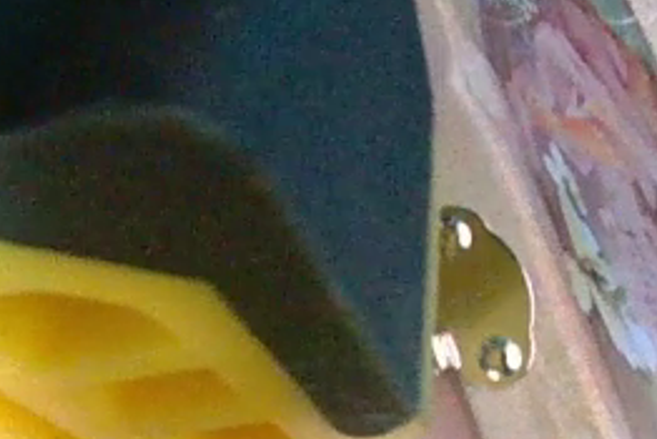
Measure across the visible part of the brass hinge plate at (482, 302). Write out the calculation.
Actual span ≈ 2.0 cm
Opposite edges: (483, 222), (483, 382)
Span in pixels = 382 − 222 = 160 px
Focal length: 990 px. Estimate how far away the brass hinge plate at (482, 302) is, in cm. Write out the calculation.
Distance from the camera = focal length × actual span / span in pixels = 990 × 2.0 / 160 = 12.4 cm
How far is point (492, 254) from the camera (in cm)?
11.9
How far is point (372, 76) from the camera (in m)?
0.058
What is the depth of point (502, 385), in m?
0.120
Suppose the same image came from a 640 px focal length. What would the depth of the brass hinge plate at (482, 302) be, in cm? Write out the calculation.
Distance from the camera = focal length × actual span / span in pixels = 640 × 2.0 / 160 = 8.0 cm
